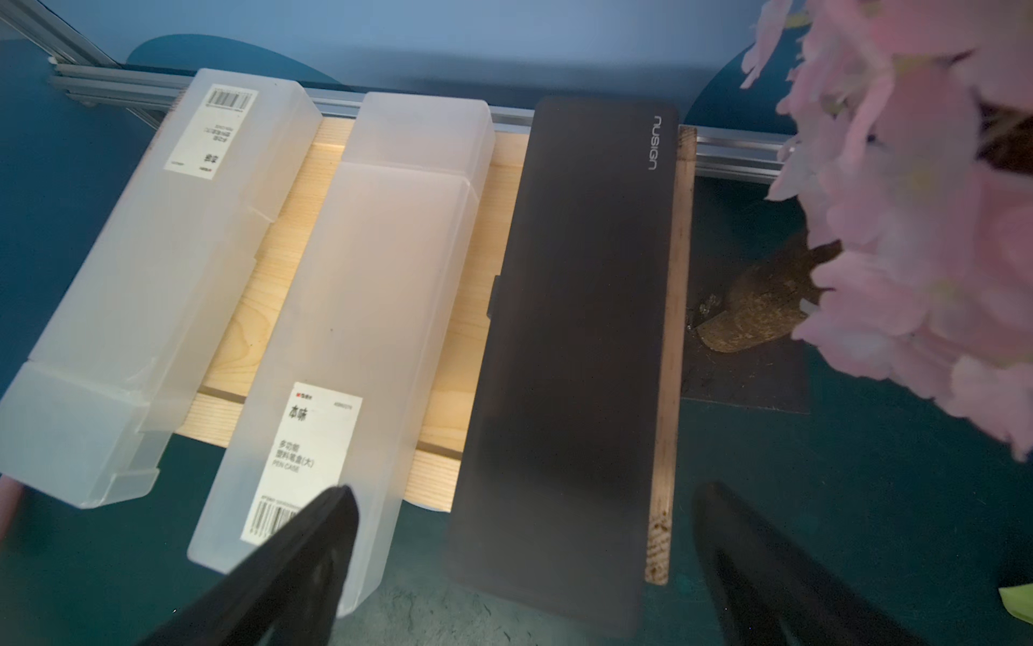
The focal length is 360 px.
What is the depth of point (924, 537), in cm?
30.3
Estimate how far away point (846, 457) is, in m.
0.326
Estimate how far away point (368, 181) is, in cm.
18.7
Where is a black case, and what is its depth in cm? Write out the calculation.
Position in the image: (532, 445)
Edge pixels: (484, 354), (660, 370)
Size in pixels = √((660 − 484)² + (370 − 354)²) = 177 px
True size ≈ 7.4 cm
Depth = focal length × true size / size in pixels = 360 × 7.4 / 177 = 15.1 cm
